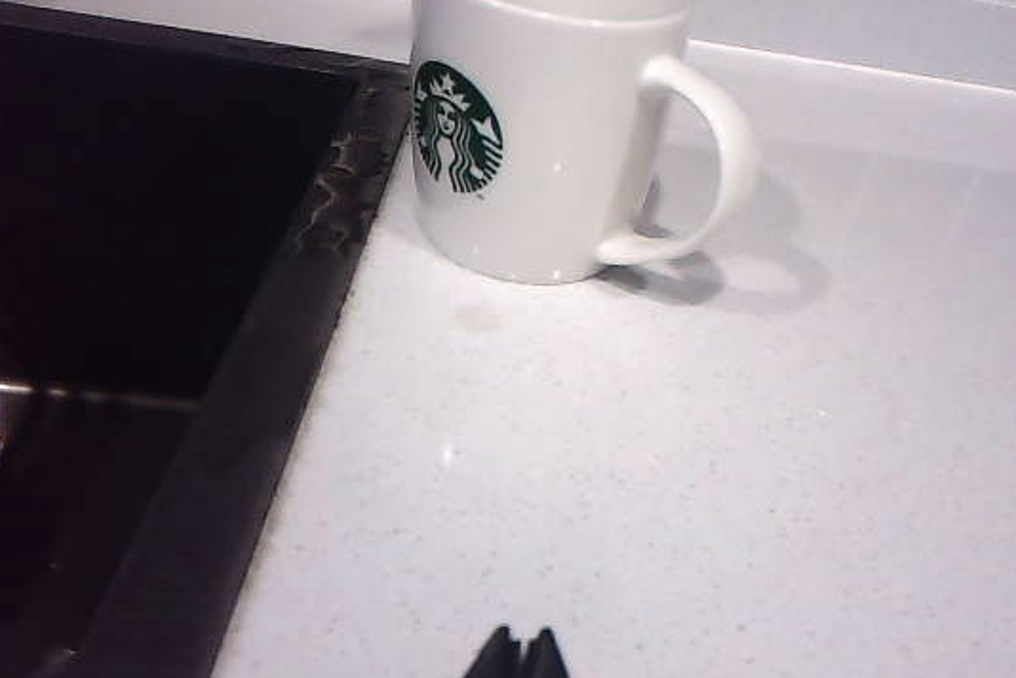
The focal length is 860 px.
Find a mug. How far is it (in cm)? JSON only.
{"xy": [550, 42], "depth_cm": 23.6}
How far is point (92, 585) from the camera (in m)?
0.38
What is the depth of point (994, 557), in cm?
22.9
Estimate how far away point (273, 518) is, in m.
0.20
